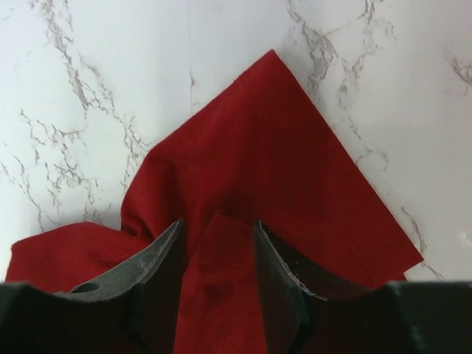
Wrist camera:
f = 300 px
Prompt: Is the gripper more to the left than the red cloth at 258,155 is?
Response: Yes.

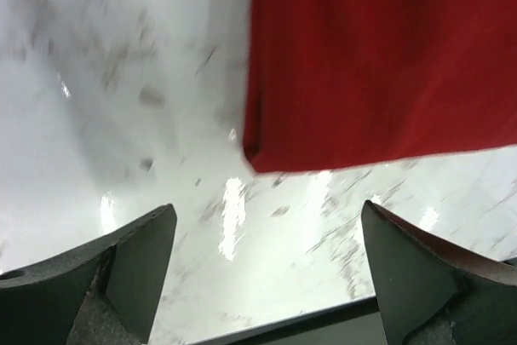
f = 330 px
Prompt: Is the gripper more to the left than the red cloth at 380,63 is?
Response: Yes.

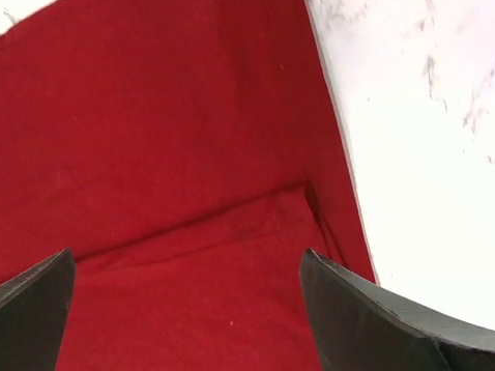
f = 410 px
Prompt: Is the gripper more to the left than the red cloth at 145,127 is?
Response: No.

